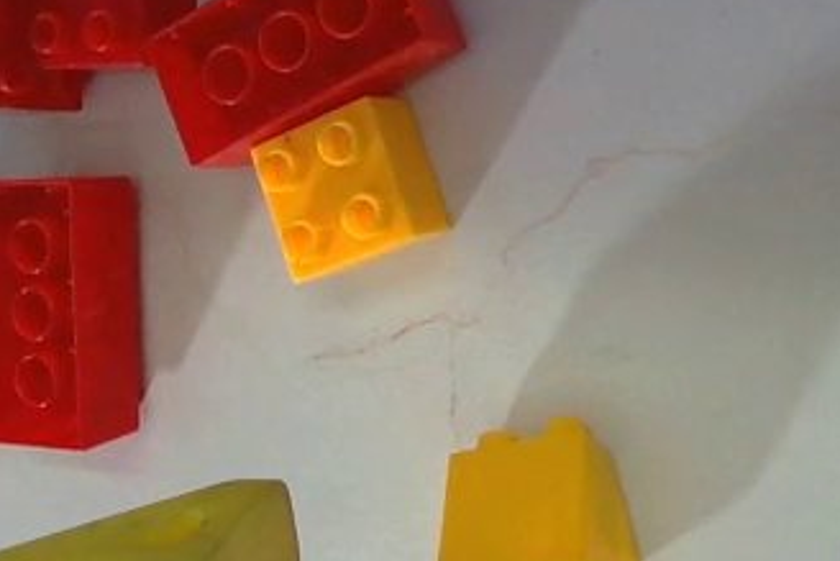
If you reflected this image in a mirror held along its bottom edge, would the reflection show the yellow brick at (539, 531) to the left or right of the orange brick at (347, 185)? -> Right.
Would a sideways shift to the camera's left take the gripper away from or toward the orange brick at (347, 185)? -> Toward.
